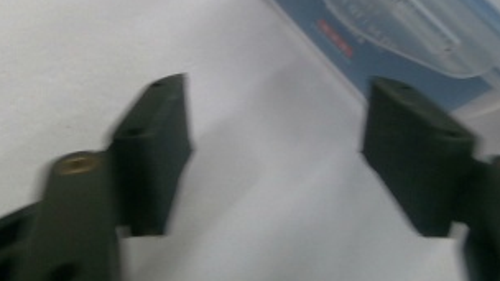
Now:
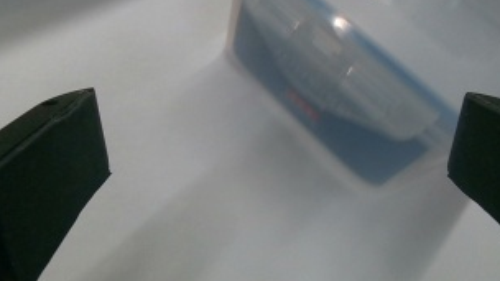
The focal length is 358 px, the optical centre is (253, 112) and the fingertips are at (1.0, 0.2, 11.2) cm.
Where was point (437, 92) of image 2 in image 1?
out of view
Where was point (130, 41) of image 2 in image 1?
out of view
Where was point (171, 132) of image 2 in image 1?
[187, 62]
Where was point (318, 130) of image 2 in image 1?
[348, 68]
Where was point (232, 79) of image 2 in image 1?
[254, 7]
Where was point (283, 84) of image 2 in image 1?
[315, 13]
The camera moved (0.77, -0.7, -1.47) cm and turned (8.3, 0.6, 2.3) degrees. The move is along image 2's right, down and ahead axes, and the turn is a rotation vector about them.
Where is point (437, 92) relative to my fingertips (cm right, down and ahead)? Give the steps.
Match in image 1: out of view, so can't triangulate
Estimated depth ≈ 11.7 cm
Right of the camera = (x − centre x) × depth / focal length = (437 − 253) × 11.7 / 358 = 6.0 cm
Down from the camera = (y − centre y) × depth / focal length = (92 − 112) × 11.7 / 358 = -0.7 cm
Offset = (right, down, depth) − fingertips = (6.0, -0.7, 11.7) − (1.0, 0.2, 11.2) = (5.0, -0.9, 0.5) cm
Would the fingertips close on that exact spot? no
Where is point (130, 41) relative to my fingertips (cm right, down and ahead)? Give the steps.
Match in image 1: out of view, so can't triangulate
Estimated depth ≈ 18.3 cm
Right of the camera = (x − centre x) × depth / focal length = (130 − 253) × 18.3 / 358 = -6.3 cm
Down from the camera = (y − centre y) × depth / focal length = (41 − 112) × 18.3 / 358 = -3.6 cm
Offset = (right, down, depth) − fingertips = (-6.3, -3.6, 18.3) − (1.0, 0.2, 11.2) = (-7.3, -3.8, 7.1) cm
Would the fingertips close on that exact spot? no
